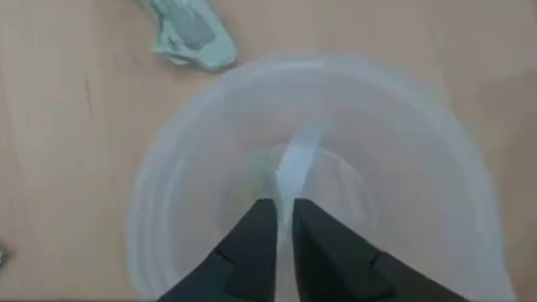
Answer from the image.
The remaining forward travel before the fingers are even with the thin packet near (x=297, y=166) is 0.033 meters.
